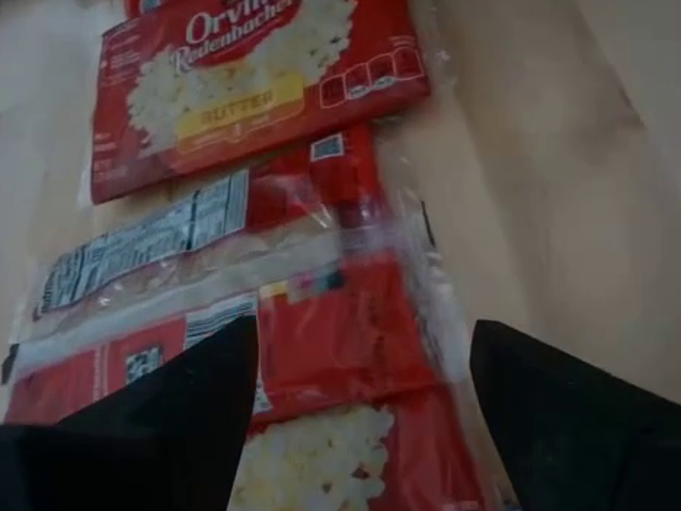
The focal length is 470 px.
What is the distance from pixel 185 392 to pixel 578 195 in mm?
137

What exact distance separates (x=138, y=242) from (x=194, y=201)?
0.029 metres

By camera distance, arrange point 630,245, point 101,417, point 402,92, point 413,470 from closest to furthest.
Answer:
point 101,417
point 413,470
point 630,245
point 402,92

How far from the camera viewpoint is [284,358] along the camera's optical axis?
0.466 feet

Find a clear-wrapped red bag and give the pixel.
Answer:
(237,283)

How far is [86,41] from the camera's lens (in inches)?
11.24

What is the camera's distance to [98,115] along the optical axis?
233 mm

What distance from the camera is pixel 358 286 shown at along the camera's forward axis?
14.5cm

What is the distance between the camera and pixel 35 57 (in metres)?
0.302

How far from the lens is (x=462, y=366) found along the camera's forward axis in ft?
0.488

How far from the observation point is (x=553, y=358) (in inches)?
3.25

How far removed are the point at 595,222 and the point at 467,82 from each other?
0.236ft

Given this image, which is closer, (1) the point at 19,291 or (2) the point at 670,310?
(2) the point at 670,310

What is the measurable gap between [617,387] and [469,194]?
10.4cm

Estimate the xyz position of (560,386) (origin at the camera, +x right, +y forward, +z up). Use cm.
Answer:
(3.4, 7.3, -2.0)

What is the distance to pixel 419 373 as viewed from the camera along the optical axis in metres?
0.128

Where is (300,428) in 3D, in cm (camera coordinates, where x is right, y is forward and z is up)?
(-1.2, 13.7, -5.1)

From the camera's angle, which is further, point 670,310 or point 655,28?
point 655,28
